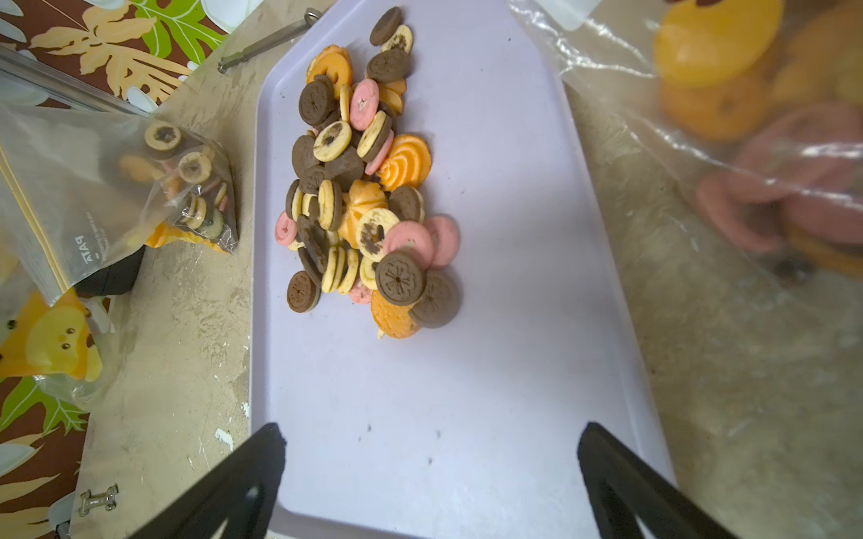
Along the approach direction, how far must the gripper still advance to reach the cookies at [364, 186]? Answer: Approximately 5.3 in.
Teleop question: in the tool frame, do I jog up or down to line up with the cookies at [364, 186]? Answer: Up.
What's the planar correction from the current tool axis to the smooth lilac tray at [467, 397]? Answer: Right 0.7 in; down 1.6 in.
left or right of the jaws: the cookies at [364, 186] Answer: Left.
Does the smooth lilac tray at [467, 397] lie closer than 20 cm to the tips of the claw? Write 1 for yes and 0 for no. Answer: 1
